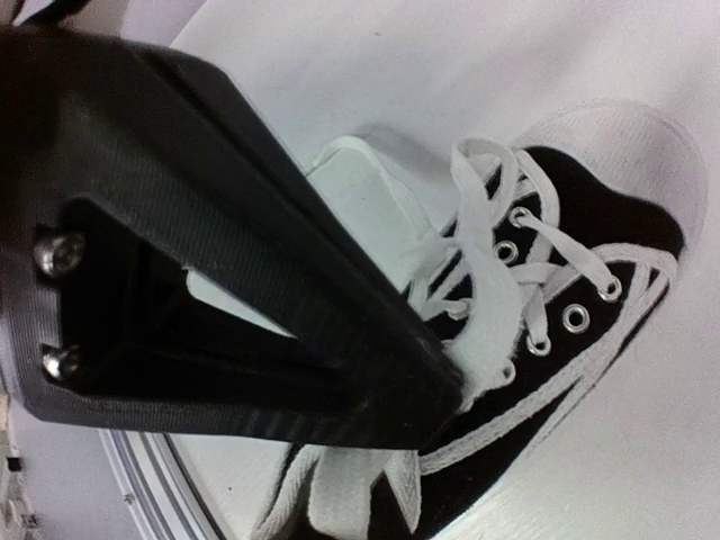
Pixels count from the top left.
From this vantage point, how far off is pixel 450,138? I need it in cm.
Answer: 19.5
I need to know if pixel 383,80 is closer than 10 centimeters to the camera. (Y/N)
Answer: N
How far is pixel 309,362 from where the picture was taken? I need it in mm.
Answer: 68
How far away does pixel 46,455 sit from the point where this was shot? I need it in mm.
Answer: 395
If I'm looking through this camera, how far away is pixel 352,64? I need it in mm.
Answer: 243
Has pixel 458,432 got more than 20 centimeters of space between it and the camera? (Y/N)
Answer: N
